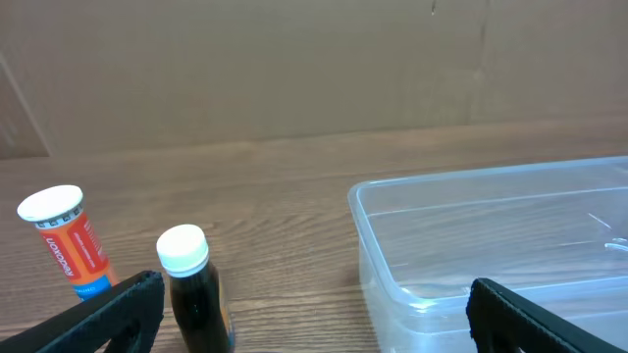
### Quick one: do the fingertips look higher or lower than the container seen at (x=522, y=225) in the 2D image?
lower

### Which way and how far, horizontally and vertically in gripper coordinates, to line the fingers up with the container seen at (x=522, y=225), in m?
right 0.219 m / down 0.120 m

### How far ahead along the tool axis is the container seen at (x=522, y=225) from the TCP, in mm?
approximately 208 mm

